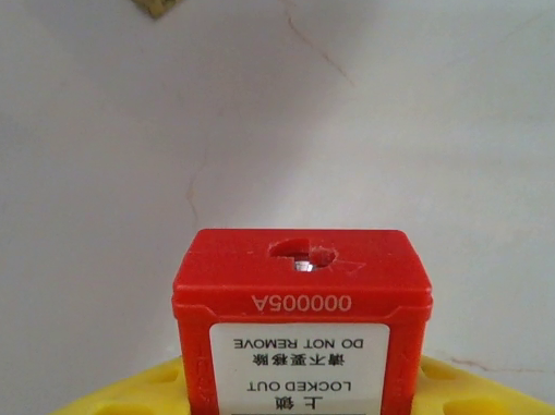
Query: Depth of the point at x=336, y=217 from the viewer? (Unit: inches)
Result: 7.7 inches.
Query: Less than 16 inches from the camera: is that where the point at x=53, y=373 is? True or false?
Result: True.
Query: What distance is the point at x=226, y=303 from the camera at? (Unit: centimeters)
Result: 6.2 centimeters.
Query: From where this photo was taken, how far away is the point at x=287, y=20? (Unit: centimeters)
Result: 25.7 centimeters.
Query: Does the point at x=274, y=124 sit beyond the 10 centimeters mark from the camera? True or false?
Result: True.
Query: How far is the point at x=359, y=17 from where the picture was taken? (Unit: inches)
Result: 9.6 inches.
